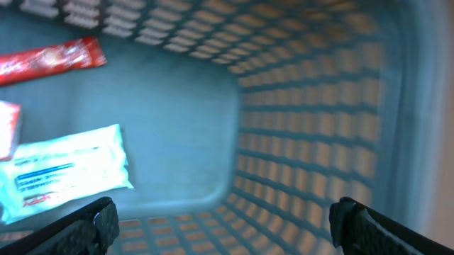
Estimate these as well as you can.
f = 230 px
Q1. Does the red-and-white packet at (51, 60) appear on the left or right relative to the tool tip?
A1. left

Q2. What's the depth of the red-and-white packet at (51, 60) in this frame (cm)?
A2. 24.8

Q3. Using the camera on my hand, how far up or down is the red-and-white packet at (51, 60) from where I point (cm)?
A3. up: 2.9

